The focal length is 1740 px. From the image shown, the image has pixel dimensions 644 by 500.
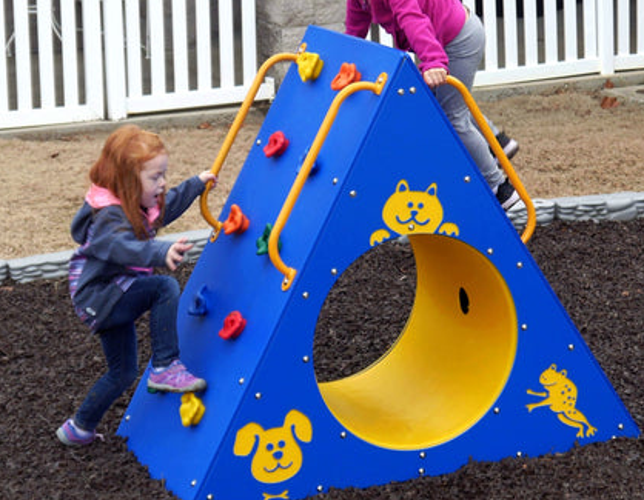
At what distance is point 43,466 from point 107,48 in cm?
560

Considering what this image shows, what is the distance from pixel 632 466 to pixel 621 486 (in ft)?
0.53

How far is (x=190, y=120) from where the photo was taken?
10.8 meters

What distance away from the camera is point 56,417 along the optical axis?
568 cm

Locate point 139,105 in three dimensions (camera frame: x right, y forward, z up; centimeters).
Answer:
(-112, 1072, 89)

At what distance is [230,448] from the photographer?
4869 mm

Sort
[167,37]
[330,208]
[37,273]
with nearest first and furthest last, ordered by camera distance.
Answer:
1. [330,208]
2. [37,273]
3. [167,37]

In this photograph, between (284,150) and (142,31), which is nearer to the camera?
(284,150)

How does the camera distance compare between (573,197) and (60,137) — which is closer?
(573,197)

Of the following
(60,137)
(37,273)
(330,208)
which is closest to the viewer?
(330,208)

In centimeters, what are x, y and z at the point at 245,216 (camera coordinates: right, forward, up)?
(-23, 531, 10)

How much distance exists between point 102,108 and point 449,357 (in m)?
5.47

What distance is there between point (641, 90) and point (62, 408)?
21.9 ft

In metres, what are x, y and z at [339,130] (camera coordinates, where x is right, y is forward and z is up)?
(0.05, 5.07, 0.35)

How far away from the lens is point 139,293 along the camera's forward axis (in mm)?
5098

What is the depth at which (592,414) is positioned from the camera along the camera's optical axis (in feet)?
17.3

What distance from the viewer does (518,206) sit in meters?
7.70

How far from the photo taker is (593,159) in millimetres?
9294

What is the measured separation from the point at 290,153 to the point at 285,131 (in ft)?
0.48

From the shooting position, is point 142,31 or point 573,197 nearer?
point 573,197

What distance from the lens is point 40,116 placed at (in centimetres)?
1055

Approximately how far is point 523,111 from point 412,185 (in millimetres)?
5947

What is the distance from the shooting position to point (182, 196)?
200 inches
